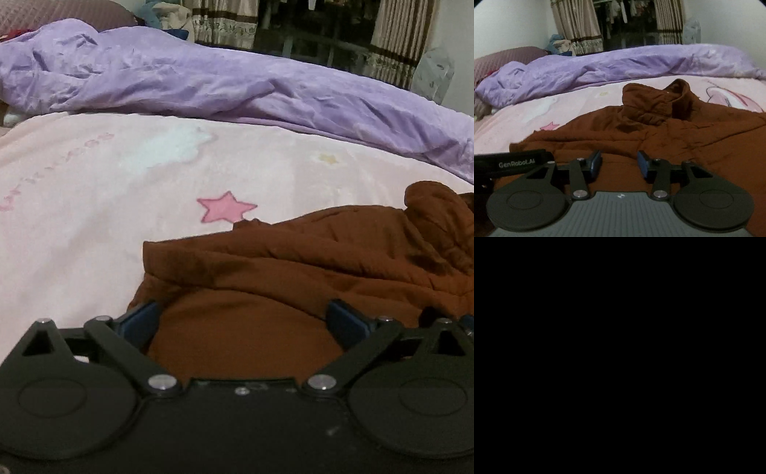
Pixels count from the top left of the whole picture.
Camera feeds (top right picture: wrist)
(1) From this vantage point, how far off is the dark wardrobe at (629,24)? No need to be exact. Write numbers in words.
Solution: Two thousand five hundred thirteen millimetres
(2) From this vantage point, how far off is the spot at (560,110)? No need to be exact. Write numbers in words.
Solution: Three hundred thirty-six millimetres
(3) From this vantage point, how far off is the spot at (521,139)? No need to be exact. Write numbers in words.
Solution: Two hundred forty-five millimetres
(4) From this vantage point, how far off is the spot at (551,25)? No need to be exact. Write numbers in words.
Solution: One thousand nine hundred sixty-seven millimetres
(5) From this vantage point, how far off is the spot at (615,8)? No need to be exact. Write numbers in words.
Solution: Two thousand one hundred thirty-one millimetres
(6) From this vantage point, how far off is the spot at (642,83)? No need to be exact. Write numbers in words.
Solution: Four hundred twenty millimetres
